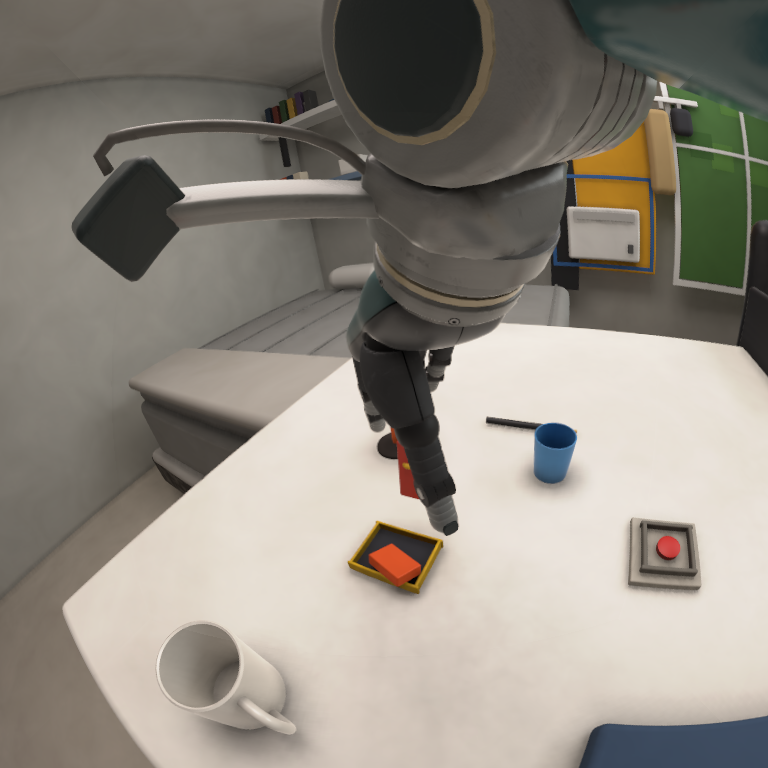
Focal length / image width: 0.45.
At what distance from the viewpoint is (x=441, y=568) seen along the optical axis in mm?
355

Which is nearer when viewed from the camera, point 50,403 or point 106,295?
point 50,403

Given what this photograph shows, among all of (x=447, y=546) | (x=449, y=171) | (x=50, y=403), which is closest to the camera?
(x=449, y=171)

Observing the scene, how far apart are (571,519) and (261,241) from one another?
2927 millimetres

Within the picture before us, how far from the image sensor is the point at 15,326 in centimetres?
109.6

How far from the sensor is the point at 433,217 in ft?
0.24

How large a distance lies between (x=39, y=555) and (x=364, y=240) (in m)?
3.52

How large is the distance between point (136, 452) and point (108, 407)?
368 mm

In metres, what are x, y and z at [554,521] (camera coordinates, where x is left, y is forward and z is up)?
(-0.214, 0.376, -0.173)

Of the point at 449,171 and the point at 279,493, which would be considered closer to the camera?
the point at 449,171

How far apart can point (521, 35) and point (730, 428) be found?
73.0 cm

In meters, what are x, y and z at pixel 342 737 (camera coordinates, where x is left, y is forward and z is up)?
(0.037, 0.193, -0.316)

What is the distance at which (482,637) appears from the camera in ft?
0.89

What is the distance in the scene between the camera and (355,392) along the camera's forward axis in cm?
76.6

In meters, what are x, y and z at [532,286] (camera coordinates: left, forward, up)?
(-0.844, 1.797, 0.554)

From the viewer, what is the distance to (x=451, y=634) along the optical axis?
28.0cm

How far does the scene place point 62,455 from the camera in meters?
1.40

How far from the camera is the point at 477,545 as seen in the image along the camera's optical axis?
1.227ft

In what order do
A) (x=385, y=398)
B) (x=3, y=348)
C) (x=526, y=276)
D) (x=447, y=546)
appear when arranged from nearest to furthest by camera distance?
(x=526, y=276)
(x=385, y=398)
(x=447, y=546)
(x=3, y=348)

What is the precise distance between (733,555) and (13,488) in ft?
8.88

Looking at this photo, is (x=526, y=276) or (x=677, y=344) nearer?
(x=526, y=276)

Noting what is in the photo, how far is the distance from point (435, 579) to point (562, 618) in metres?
0.15

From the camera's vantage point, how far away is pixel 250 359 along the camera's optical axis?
127.0 centimetres
